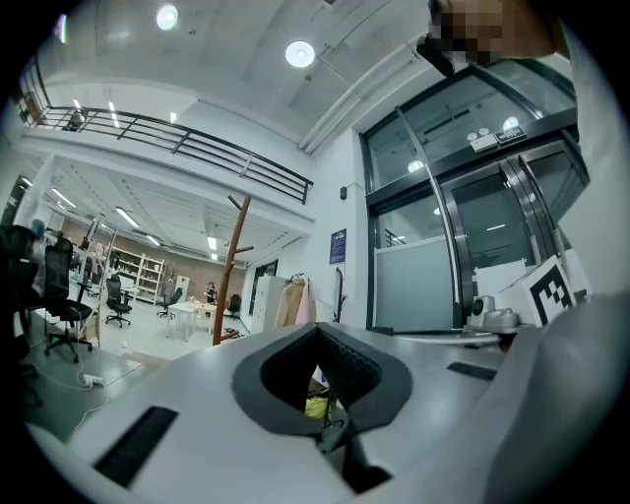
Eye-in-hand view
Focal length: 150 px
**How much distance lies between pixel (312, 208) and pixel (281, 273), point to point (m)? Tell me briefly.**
That's roughly 1.68 m.

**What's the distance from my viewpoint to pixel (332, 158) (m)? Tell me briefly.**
Around 2.72 m.

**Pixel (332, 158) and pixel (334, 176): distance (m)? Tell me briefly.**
approx 0.58 m

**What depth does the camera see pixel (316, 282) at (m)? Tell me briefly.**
1.48 m, roughly.

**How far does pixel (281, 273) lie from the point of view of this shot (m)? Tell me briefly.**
That's 3.47 m.

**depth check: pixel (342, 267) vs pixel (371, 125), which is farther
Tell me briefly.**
Probably pixel (371, 125).

